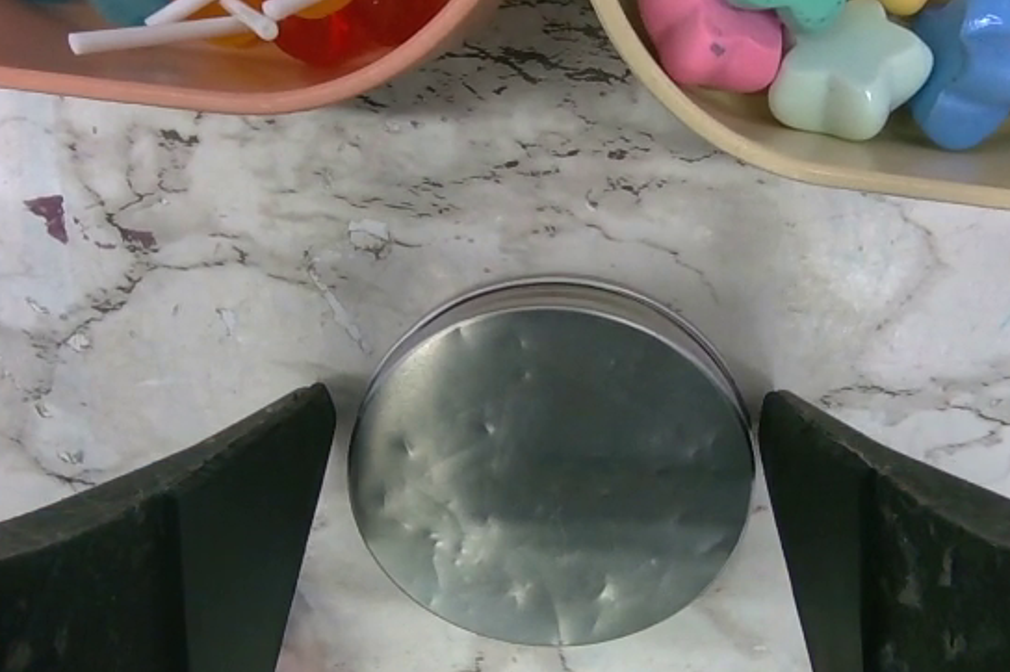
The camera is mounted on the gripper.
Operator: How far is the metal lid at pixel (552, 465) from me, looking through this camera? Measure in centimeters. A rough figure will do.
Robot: 14
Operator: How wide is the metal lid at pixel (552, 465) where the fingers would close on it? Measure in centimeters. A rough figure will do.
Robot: 8
